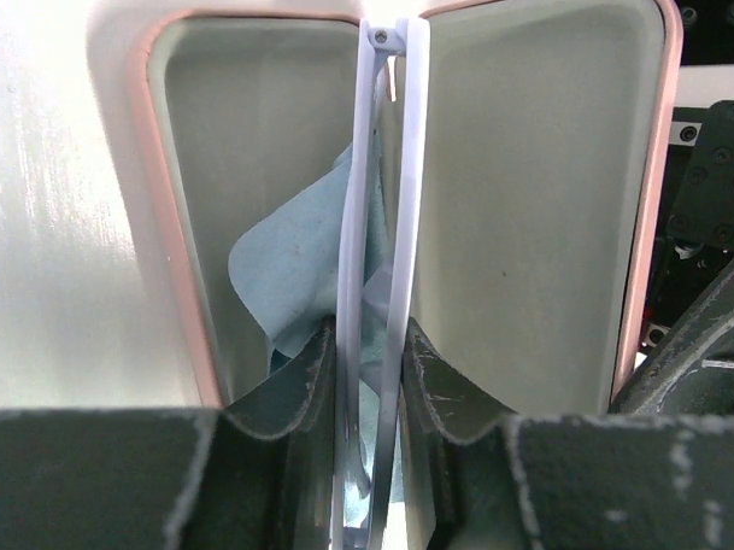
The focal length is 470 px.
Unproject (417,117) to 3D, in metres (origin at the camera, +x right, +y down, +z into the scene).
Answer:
(0.011, -0.033, 0.098)

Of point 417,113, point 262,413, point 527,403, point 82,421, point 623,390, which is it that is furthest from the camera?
point 527,403

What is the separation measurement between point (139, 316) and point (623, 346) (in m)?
0.124

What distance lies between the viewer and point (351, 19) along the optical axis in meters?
0.137

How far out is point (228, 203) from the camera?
4.89 inches

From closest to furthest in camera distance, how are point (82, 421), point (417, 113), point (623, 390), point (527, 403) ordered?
point (82, 421), point (417, 113), point (623, 390), point (527, 403)

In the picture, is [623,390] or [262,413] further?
[623,390]

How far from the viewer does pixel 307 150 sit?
138 millimetres

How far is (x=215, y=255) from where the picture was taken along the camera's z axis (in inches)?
4.90

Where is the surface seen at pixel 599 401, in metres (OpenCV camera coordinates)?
(0.066, 0.036, 0.131)

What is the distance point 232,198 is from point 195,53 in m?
0.035

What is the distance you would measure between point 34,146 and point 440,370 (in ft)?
0.306

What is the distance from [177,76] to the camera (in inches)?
4.27

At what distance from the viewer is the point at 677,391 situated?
0.397 feet

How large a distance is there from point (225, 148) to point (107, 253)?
38 millimetres

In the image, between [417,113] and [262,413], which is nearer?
[262,413]

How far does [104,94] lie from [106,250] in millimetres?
33

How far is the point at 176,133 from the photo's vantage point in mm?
111

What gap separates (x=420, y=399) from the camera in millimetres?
90

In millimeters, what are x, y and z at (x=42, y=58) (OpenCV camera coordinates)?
(-62, -41, 91)

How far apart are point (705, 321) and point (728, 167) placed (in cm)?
8.1

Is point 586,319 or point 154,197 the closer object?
point 154,197

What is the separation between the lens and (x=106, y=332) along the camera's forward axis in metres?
0.109
